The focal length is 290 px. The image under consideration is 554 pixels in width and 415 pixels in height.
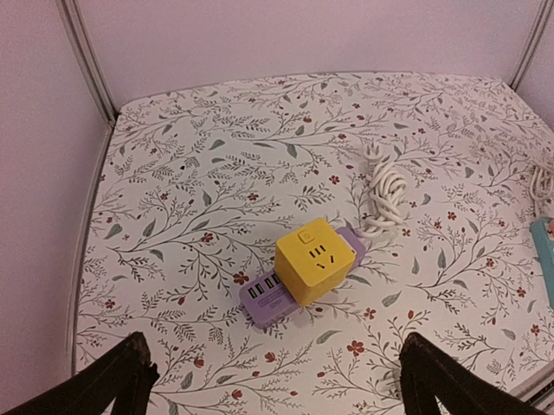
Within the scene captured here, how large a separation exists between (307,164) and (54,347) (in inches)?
18.44

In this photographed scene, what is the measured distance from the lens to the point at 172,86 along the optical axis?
0.601m

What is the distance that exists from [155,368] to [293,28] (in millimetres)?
640

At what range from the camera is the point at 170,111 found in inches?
22.22

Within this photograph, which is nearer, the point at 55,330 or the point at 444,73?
the point at 55,330

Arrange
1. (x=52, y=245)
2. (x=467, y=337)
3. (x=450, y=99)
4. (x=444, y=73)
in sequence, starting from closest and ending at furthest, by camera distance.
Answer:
1. (x=467, y=337)
2. (x=52, y=245)
3. (x=450, y=99)
4. (x=444, y=73)

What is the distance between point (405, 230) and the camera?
39.2 centimetres

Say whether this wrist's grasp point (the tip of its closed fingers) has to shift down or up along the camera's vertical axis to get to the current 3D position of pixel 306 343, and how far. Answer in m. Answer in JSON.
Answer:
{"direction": "down", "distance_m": 0.107}

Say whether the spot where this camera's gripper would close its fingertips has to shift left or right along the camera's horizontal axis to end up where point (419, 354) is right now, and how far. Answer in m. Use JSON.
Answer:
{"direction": "right", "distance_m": 0.047}

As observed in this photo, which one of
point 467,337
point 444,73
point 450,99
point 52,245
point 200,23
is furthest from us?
point 444,73

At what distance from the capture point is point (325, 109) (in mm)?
555

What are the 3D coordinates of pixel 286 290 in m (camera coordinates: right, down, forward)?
(0.014, 0.097, 0.316)

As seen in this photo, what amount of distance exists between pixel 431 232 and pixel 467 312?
129 mm

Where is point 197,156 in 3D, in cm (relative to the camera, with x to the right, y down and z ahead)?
(-13.0, -7.9, 48.4)

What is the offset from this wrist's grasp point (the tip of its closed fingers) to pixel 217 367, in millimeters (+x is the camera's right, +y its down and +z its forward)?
(-64, 131, 199)

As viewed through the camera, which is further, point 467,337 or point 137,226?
point 137,226

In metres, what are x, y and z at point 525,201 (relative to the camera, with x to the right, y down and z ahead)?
(0.472, -0.004, 0.417)

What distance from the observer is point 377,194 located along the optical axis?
16.02 inches

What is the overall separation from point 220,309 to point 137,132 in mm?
390

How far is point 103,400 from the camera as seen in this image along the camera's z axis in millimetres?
60

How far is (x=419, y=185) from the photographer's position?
0.441 meters

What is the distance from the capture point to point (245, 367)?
0.292 m

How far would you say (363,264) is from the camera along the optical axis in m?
0.364

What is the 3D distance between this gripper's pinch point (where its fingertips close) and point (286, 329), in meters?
0.245

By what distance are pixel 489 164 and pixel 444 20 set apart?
1.247ft

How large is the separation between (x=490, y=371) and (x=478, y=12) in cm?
79.0

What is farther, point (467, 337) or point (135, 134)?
point (135, 134)
